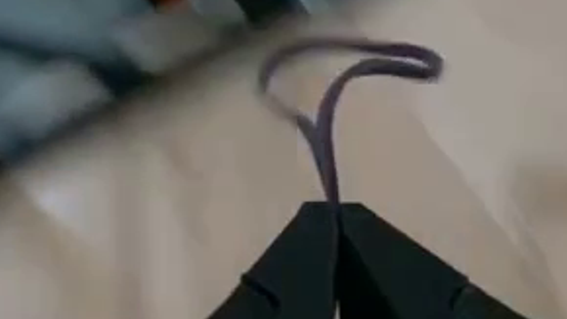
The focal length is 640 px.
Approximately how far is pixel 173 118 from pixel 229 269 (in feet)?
0.73

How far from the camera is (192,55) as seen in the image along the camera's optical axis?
65.0cm

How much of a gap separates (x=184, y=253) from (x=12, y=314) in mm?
154

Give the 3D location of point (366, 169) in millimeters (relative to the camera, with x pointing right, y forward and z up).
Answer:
(58, 443, -6)

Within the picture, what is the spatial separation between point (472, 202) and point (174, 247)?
0.22 metres

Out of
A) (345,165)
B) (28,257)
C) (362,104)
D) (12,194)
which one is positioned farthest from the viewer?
(12,194)

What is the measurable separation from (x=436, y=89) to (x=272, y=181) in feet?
0.46

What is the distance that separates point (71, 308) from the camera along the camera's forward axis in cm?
47.3

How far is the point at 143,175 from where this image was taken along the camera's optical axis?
22.10 inches

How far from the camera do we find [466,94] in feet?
1.49

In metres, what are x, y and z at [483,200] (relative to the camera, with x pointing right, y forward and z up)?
(0.119, 0.381, -0.024)

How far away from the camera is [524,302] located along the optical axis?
325 millimetres

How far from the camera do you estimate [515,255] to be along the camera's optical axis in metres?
0.35

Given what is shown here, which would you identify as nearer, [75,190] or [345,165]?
[345,165]

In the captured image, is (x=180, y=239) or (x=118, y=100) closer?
(x=180, y=239)

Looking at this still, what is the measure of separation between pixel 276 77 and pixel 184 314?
247 mm

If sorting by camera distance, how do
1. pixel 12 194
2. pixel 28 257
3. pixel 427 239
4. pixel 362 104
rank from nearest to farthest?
pixel 427 239 < pixel 362 104 < pixel 28 257 < pixel 12 194

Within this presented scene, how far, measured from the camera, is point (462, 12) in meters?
0.53

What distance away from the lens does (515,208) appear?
368mm

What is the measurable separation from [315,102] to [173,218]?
0.15 metres

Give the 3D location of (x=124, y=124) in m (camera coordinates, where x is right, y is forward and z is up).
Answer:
(-0.164, 0.643, 0.036)

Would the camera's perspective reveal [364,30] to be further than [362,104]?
Yes

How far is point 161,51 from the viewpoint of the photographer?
0.68 meters
